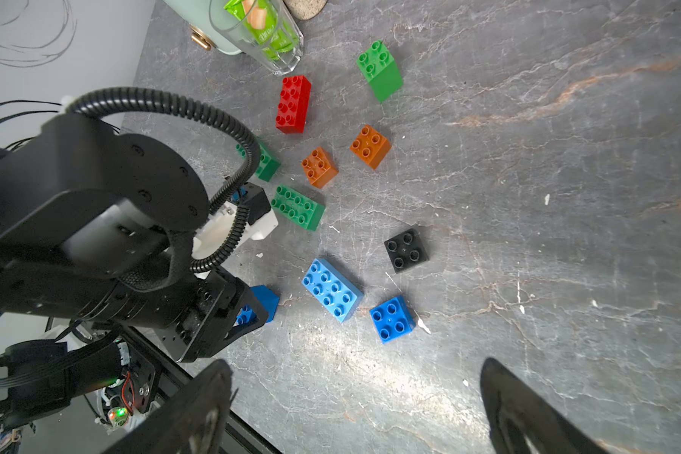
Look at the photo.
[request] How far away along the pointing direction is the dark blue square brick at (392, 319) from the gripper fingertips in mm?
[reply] 116
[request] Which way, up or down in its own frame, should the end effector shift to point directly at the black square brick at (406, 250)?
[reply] down
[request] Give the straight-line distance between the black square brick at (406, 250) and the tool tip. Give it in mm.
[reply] 157
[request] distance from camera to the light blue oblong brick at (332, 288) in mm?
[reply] 266
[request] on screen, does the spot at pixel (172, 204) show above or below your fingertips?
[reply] above
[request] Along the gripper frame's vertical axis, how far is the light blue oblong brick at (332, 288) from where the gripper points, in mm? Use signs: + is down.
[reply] 86
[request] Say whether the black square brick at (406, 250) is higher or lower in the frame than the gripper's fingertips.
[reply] higher
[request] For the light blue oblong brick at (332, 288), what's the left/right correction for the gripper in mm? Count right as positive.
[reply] -26
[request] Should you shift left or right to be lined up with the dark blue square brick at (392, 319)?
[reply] right
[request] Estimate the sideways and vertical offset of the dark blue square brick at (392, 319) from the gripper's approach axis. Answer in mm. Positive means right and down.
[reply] (33, 93)
